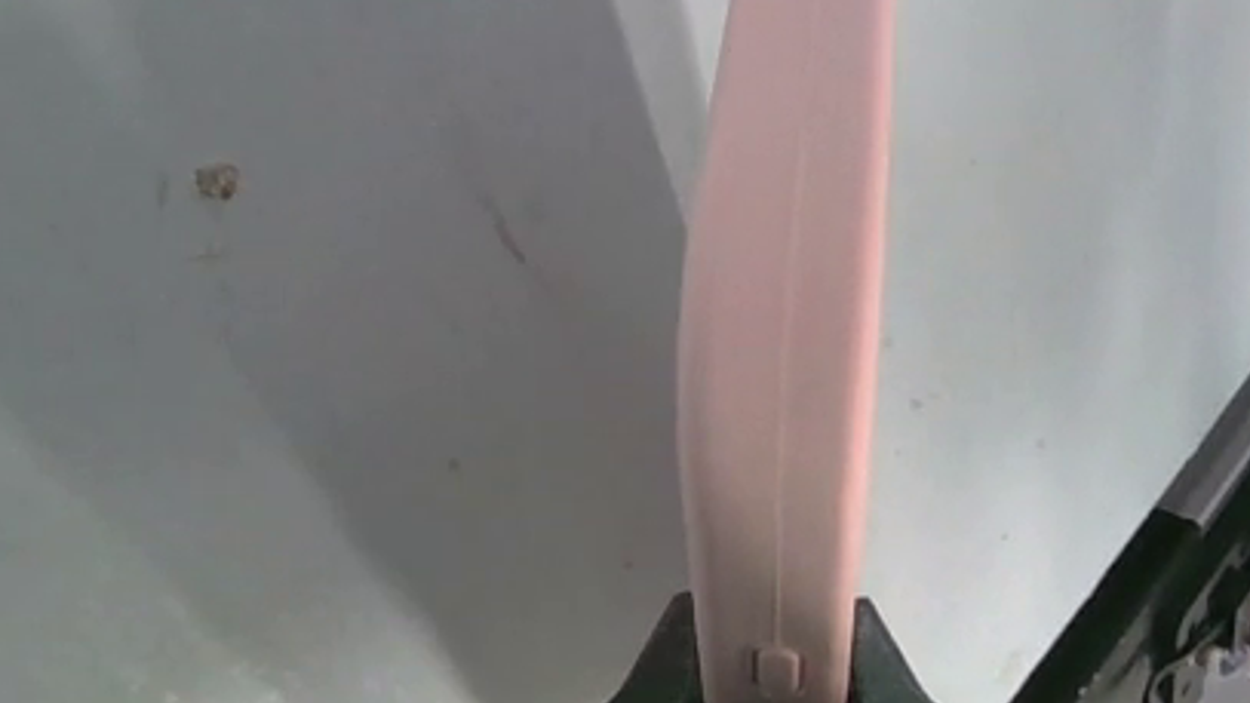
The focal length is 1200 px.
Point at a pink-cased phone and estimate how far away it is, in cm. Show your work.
Location: (784, 253)
Opposite edges: (681, 398), (871, 412)
Size in the image = sqrt((871 - 681)^2 + (412 - 398)^2) = 191 px
Physical size: about 1.2 cm
Distance from the camera = focal length * physical size / size in the image = 1200 * 1.2 / 191 = 7.5 cm
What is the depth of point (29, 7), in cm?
9.7
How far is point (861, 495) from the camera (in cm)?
8.1
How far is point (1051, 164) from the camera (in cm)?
24.3
